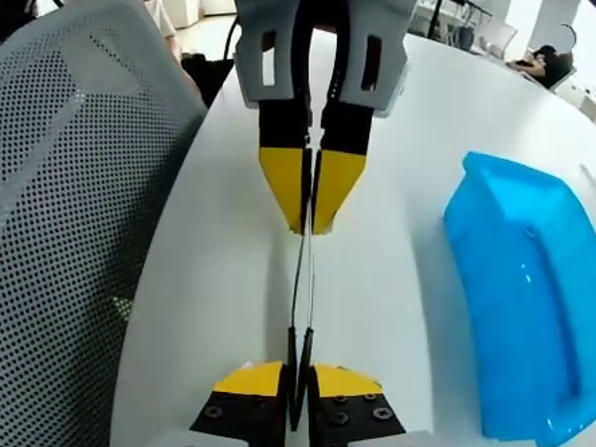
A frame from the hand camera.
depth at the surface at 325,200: 13 centimetres
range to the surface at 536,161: 26 centimetres
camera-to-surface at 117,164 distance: 17 centimetres
